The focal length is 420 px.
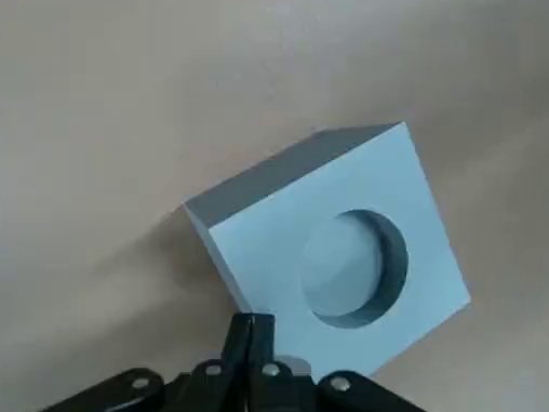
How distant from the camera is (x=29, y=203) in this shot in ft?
0.66

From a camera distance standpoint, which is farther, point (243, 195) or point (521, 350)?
point (521, 350)

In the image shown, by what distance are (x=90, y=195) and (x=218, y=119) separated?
0.245 ft

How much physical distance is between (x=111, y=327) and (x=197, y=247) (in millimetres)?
60

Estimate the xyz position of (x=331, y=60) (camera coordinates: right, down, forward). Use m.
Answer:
(0.032, -0.082, 0.233)

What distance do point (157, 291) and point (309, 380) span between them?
132mm

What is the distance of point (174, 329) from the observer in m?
0.23

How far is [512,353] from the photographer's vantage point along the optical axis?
0.30 metres

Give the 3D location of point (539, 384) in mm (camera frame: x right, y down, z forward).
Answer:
(203, 136, 317)

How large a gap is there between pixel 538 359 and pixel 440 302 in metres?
0.20

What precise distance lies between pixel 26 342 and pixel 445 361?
0.842ft

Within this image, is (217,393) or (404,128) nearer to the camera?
(217,393)

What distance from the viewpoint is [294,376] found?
0.351 ft

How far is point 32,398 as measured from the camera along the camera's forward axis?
8.35 inches

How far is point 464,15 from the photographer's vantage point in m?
0.25

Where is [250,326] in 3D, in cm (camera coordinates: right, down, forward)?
(-0.8, 4.1, 14.3)

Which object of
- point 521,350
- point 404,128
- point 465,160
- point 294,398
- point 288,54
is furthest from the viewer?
point 521,350

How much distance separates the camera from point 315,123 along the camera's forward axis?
0.24m

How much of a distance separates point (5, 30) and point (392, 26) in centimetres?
19.9

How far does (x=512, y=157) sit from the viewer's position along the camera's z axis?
280 millimetres

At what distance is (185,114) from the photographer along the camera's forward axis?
0.21 m

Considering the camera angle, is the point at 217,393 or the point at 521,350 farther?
the point at 521,350

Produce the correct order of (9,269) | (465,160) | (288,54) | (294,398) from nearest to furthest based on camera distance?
(294,398)
(9,269)
(288,54)
(465,160)
